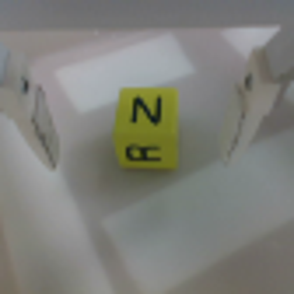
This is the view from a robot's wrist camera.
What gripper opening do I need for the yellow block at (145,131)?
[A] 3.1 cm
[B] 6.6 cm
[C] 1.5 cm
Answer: [A]
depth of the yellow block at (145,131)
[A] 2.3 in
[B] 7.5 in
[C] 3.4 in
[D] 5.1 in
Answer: [B]
